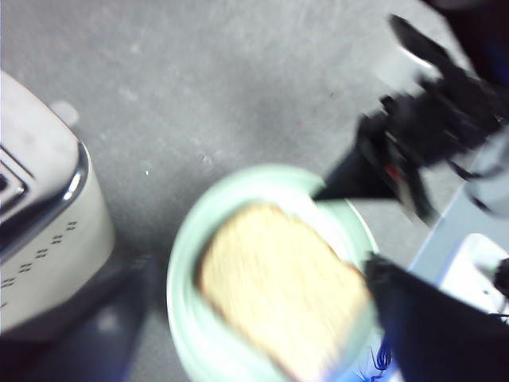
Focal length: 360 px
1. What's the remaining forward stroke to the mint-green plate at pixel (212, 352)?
About 0.090 metres along the axis.
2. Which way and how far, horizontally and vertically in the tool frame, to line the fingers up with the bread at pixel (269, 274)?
Shift 0.006 metres to the right and 0.077 metres down.
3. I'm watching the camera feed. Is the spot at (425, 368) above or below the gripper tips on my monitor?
The spot at (425, 368) appears below the gripper tips in the picture.
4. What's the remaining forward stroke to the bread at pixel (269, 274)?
About 0.110 metres along the axis.
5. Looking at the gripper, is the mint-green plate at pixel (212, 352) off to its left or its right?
Hmm, left.
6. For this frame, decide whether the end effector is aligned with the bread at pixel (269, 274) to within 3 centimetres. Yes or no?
No.
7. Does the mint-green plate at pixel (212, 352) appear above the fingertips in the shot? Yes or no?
No.
